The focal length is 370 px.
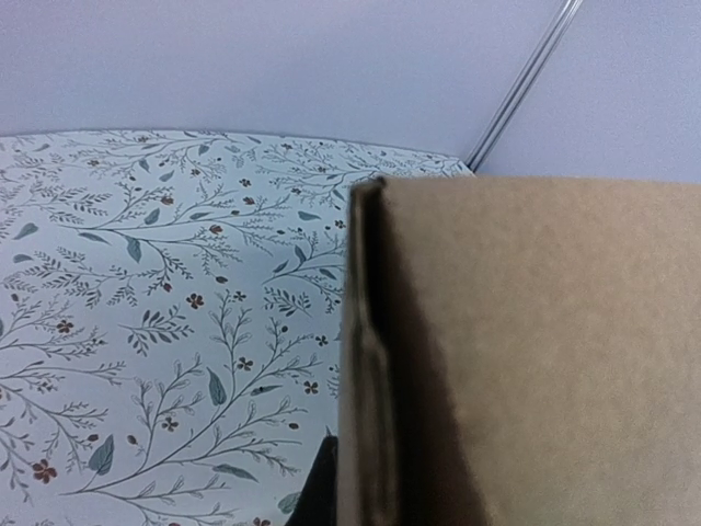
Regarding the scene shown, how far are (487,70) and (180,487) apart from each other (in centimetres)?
88.6

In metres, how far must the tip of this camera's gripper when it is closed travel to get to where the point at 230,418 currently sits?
0.22

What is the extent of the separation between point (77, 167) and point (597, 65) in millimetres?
992

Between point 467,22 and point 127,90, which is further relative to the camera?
point 467,22

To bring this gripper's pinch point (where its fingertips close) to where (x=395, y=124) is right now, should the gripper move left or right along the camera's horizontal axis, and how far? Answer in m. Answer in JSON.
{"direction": "right", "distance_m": 0.101}

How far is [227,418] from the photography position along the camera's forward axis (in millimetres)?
271

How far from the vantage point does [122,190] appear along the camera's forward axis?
15.35 inches

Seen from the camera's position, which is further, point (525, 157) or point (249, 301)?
point (525, 157)

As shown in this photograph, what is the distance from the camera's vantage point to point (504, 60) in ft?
2.36

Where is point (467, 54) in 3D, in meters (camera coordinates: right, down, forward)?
(0.248, -0.419, 0.666)

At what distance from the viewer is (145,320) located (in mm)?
298

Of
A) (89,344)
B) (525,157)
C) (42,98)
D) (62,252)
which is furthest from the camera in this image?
(525,157)

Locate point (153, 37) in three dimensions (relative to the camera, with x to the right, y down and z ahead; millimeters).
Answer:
(-262, -298, 400)

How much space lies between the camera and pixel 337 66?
575mm

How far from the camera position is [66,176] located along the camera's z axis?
366 mm

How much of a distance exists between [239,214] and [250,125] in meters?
0.22

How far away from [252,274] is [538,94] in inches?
31.42

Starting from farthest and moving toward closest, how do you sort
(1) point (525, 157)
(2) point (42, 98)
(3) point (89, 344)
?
1. (1) point (525, 157)
2. (2) point (42, 98)
3. (3) point (89, 344)

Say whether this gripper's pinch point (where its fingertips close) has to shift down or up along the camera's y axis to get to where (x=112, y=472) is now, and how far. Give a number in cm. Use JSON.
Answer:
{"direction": "down", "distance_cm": 10.1}

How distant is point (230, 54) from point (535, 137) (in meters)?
0.70

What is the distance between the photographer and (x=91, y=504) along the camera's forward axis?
0.18 metres

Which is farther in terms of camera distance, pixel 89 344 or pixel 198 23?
pixel 198 23

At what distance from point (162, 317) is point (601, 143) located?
855 mm

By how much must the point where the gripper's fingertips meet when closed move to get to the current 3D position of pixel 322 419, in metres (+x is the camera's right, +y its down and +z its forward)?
(-0.021, 0.087, 0.211)

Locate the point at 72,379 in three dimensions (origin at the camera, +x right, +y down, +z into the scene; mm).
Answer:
(-218, 97, 232)

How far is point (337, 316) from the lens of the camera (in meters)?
0.39

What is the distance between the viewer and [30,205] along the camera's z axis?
1.032 ft
